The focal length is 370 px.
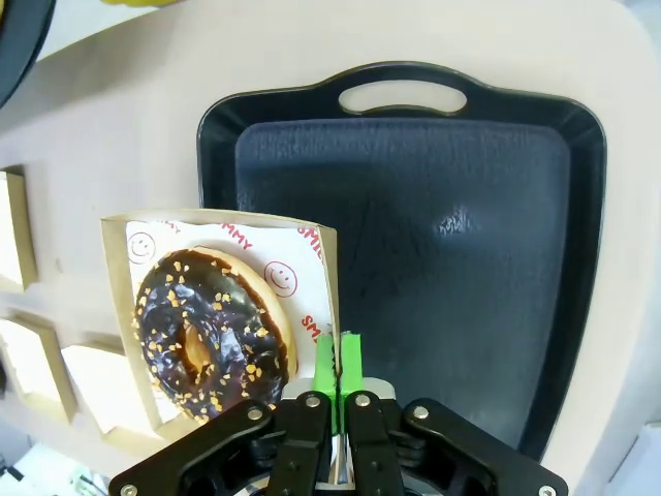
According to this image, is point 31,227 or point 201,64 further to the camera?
point 31,227

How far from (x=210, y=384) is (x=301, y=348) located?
44mm

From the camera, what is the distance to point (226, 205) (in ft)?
0.904

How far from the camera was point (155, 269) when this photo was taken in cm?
15.2

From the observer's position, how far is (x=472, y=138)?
23.8 centimetres

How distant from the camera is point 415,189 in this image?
0.831ft

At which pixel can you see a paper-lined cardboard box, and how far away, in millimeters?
(327, 271), 141 millimeters

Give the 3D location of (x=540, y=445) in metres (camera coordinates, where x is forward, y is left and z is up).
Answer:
(0.265, -0.186, -0.168)

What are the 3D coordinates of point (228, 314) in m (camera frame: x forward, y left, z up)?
(0.140, 0.040, -0.023)

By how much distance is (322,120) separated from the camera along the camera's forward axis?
253 mm

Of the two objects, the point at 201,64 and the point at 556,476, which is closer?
the point at 556,476

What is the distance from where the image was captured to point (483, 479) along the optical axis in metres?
0.072

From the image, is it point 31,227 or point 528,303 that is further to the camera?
point 31,227

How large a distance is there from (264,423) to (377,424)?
1.18 inches

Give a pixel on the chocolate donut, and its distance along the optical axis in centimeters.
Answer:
(208,331), 14.4 centimeters

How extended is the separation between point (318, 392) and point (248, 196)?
20.0cm

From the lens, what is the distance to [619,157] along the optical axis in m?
0.220

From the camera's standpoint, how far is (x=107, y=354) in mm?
330

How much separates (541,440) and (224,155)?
35.6 centimetres
